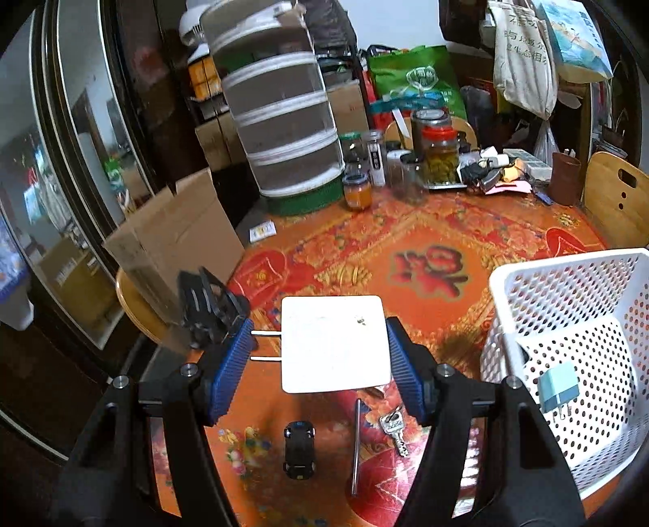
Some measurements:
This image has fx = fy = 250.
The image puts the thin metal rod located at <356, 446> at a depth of 200 mm.
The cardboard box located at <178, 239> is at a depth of 359 mm.
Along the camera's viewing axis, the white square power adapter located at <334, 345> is 103 mm out.
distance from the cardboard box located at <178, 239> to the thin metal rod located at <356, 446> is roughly 382 mm
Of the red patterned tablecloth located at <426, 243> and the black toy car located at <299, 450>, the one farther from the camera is the red patterned tablecloth.
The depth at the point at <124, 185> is 1307 mm.
